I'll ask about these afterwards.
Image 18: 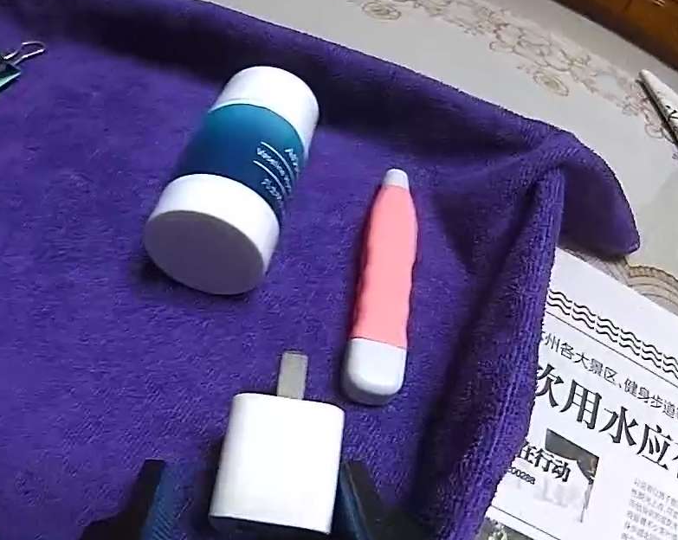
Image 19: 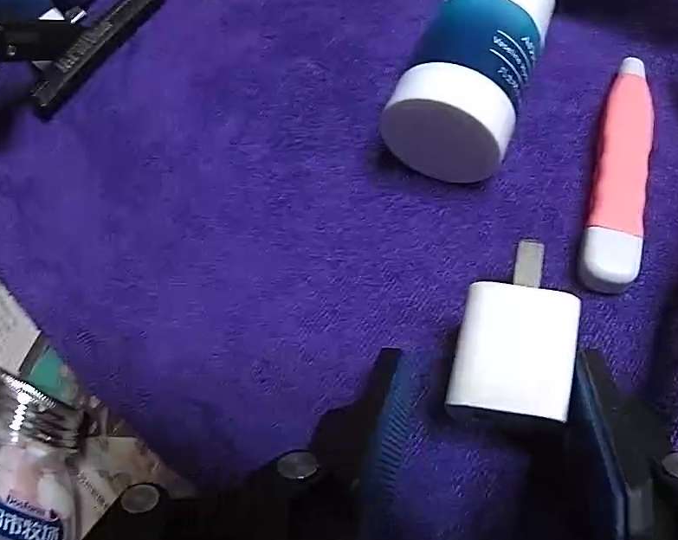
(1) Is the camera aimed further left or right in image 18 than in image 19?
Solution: right
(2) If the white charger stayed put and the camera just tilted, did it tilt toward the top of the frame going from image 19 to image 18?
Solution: yes
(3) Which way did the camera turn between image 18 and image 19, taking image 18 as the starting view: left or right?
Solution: left
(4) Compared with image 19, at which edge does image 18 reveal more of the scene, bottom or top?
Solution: top
